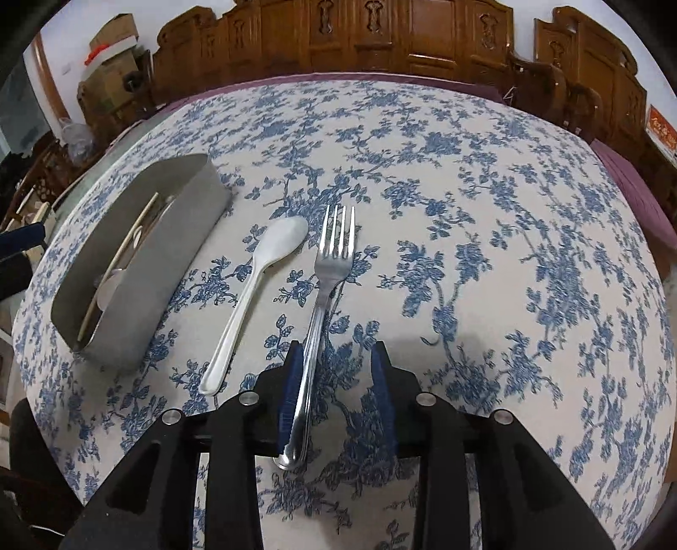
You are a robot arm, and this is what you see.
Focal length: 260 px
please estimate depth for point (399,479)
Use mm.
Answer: 110
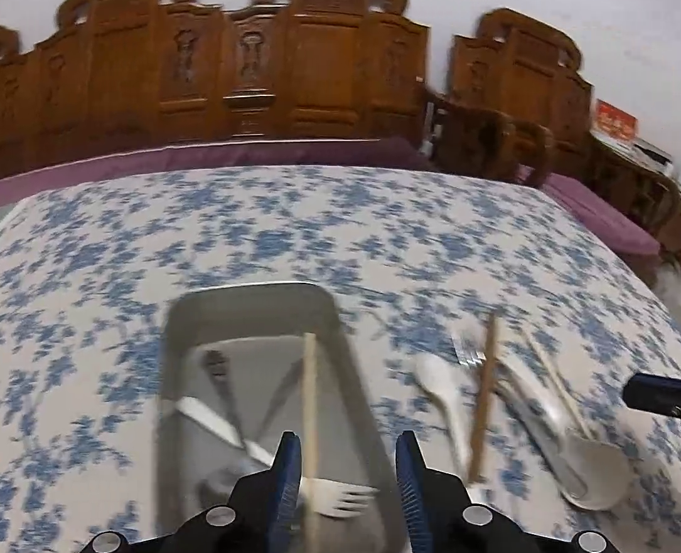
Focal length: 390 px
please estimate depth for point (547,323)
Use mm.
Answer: 376
